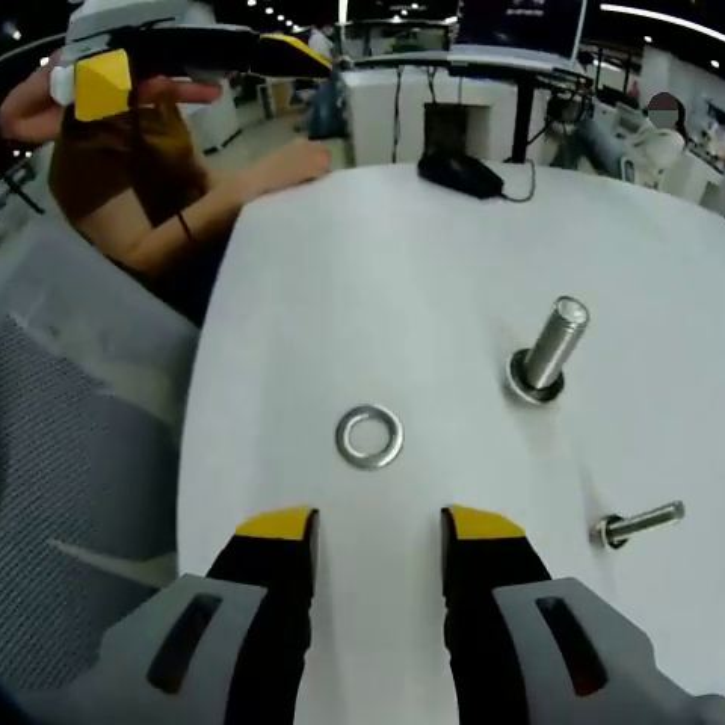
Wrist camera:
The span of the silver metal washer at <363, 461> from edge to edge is 4 cm.
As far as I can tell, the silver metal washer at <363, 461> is 16 cm from the camera.
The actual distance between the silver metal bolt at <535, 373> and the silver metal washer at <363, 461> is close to 10 cm.
